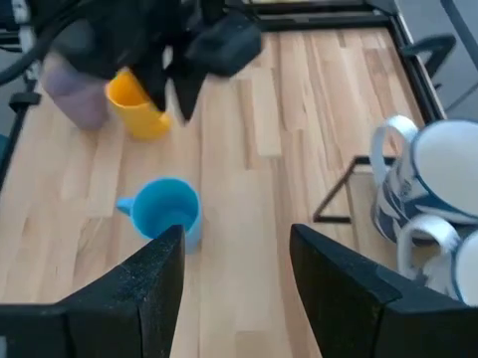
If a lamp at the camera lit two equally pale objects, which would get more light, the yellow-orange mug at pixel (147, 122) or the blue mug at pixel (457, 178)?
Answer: the blue mug
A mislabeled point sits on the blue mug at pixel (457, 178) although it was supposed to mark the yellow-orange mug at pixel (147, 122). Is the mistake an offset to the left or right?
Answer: right
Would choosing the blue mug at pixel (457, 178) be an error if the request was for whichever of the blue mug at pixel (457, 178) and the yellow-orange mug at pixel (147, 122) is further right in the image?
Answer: no
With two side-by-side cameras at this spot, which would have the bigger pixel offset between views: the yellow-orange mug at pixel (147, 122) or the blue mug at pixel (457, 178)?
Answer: the blue mug
